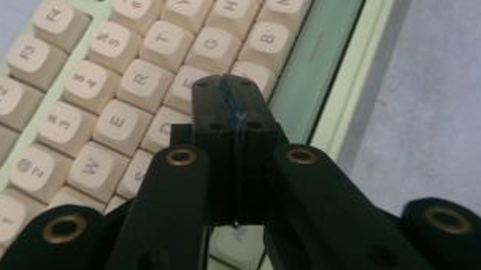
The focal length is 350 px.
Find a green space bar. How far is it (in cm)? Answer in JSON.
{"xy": [300, 94], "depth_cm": 12.2}
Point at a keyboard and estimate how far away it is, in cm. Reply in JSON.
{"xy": [167, 11], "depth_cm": 13.9}
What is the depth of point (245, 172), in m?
0.09
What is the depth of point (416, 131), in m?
0.14
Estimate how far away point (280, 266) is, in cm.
7.9
